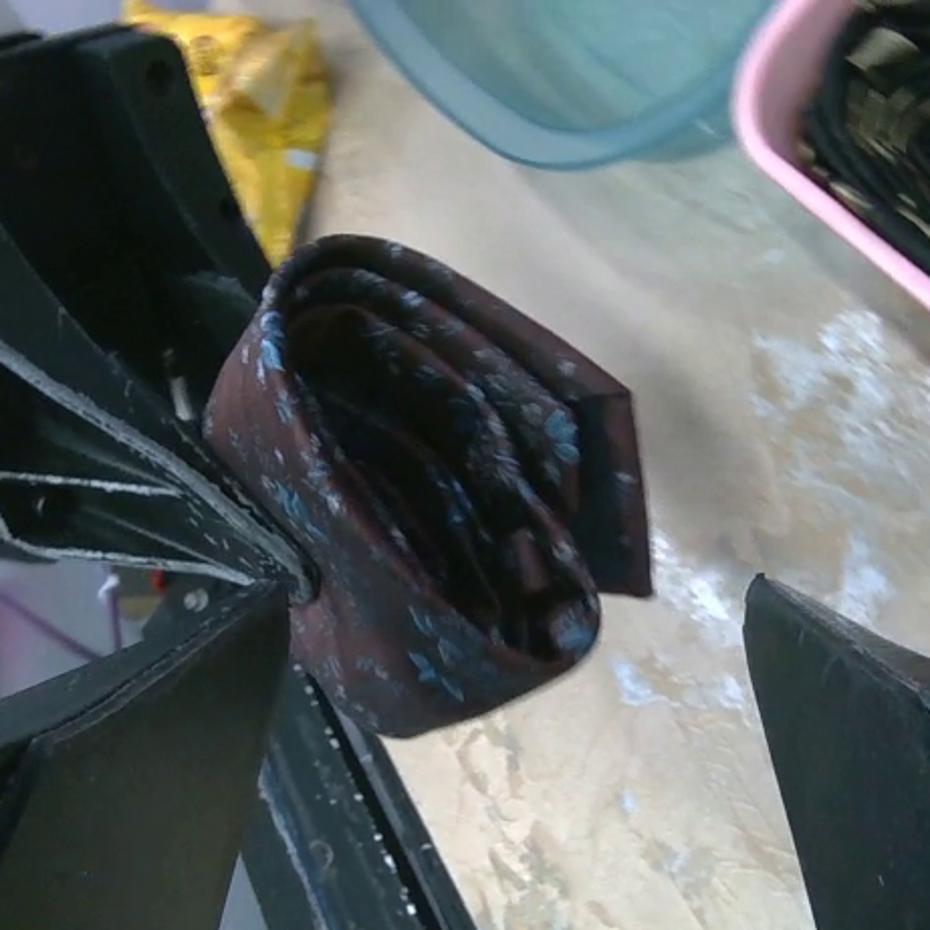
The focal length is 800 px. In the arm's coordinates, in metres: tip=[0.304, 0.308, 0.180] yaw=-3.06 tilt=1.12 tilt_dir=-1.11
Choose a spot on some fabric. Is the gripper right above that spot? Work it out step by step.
Fabric: at (438, 448)
Spot straight below the gripper: (552, 591)
Gap right in the picture ≈ -0.029 m
Gap up in the picture ≈ 0.031 m
Picture right, in the arm's axes = (cos(yaw), sin(yaw)) = (cos(-3.06), sin(-3.06)) = (-0.997, -0.082)
Picture up, in the arm's axes = (-sin(yaw), cos(yaw)) = (0.082, -0.997)
Move = gap right · picture right + gap up · picture up = -0.029 · (-0.997, -0.082) + 0.031 · (0.082, -0.997) = (0.031, -0.029) m
Target = tip + move = (0.304, 0.308) + (0.031, -0.029) = (0.335, 0.279) m
Length of the move = √(0.031² + (-0.029)²) = 0.042 m
Lined up (within 0.02 m)? 0.042 ≥ 0.02, so no
